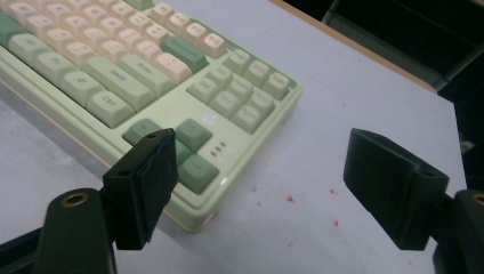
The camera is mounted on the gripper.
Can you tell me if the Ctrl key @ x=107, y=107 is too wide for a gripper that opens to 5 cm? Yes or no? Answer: no
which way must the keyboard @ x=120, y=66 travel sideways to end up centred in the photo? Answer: right
